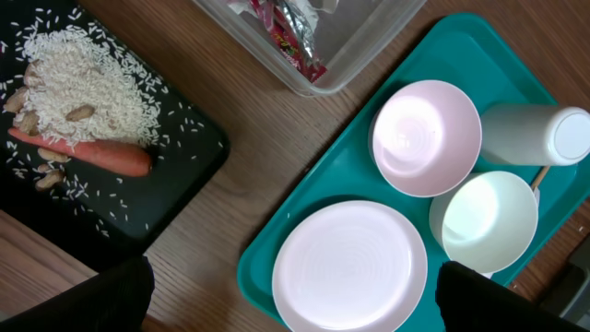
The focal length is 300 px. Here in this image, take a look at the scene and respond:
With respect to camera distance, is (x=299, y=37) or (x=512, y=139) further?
(x=512, y=139)

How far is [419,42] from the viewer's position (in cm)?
32.1

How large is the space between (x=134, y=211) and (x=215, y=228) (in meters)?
0.087

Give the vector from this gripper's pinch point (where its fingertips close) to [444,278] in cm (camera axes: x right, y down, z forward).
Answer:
(4.7, 0.1, -0.4)

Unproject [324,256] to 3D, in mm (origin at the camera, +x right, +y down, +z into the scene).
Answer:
(35, 107, 358)

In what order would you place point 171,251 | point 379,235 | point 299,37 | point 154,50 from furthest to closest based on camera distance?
point 379,235
point 171,251
point 154,50
point 299,37

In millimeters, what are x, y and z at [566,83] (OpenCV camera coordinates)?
(343, -106, 376)

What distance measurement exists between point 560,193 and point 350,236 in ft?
0.965

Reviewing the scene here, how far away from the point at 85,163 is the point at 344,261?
30.5 centimetres

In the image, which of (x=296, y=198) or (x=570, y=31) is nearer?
(x=296, y=198)

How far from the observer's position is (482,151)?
362 millimetres

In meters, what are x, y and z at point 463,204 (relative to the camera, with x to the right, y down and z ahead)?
(0.209, 0.047, 0.372)

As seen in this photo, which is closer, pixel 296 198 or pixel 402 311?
pixel 296 198

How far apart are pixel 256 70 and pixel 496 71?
0.932 ft

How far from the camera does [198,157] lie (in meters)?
0.321

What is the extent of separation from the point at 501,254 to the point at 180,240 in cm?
37.7

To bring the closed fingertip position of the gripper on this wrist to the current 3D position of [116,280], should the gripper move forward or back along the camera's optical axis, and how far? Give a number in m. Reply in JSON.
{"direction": "back", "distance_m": 0.019}

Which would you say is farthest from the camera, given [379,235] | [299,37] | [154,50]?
[379,235]

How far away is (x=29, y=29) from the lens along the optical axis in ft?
0.916

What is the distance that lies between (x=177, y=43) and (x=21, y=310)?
13.07 inches

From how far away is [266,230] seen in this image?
33.6cm

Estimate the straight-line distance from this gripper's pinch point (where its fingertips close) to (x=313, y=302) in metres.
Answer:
0.302

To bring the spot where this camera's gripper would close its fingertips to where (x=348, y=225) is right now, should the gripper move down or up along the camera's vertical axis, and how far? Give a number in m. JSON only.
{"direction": "down", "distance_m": 0.036}

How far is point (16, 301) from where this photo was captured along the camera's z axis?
320 mm

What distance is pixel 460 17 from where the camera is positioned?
12.87 inches

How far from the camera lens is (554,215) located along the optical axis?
1.279 ft

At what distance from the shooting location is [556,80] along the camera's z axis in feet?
1.225
